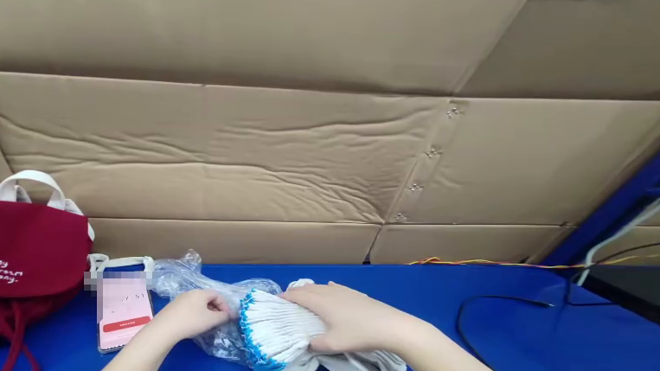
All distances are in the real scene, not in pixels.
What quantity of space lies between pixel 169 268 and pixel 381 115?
1.495 ft

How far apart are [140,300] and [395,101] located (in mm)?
543

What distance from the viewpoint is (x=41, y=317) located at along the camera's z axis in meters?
0.236

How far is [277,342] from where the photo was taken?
0.265 m

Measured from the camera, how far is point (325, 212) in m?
0.544

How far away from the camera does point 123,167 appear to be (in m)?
0.384

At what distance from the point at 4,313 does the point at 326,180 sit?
0.534 meters

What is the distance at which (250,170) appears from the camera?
0.459 metres

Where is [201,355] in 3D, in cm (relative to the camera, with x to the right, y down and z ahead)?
(-14.4, 27.3, 26.1)

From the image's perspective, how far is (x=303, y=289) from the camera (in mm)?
319

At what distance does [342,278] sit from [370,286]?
0.178 feet

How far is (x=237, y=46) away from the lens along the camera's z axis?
366mm

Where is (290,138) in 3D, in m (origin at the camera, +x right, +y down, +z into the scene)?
(-0.063, -0.095, 0.458)

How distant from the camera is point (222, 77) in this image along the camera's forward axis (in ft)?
1.235

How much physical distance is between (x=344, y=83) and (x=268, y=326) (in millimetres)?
430

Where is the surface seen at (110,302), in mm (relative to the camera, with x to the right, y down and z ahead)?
(-312, 223, 294)

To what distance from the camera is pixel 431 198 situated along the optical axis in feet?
2.008
